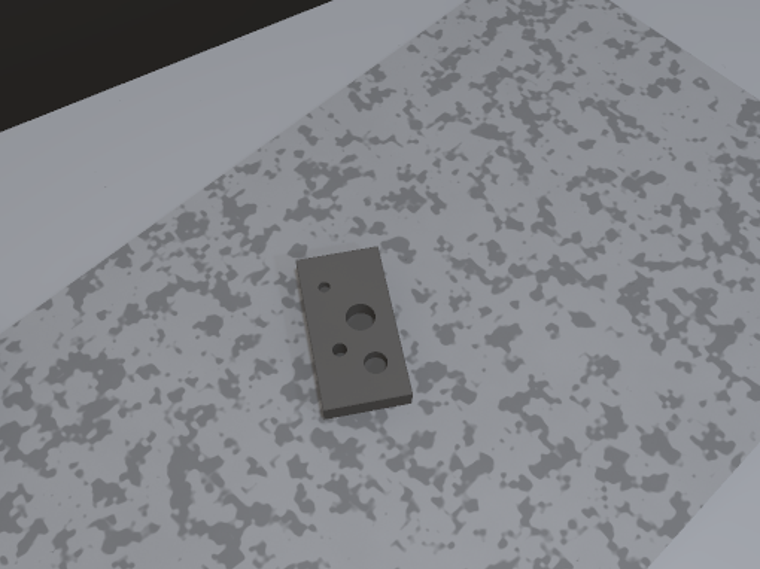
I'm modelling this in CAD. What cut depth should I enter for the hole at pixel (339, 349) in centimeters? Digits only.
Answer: 1.1
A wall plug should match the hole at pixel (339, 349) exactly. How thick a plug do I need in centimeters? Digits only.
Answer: 0.7
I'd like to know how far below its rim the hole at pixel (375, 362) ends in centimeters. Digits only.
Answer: 0.7
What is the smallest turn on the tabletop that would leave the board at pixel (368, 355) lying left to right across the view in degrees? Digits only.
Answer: 78
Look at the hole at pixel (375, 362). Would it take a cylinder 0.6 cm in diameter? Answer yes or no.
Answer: Yes
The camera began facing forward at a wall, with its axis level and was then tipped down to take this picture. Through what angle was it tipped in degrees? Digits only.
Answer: 61
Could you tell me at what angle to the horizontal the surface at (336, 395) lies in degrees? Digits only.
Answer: 0
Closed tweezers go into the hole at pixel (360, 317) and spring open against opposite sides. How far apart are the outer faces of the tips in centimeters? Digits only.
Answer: 1.4
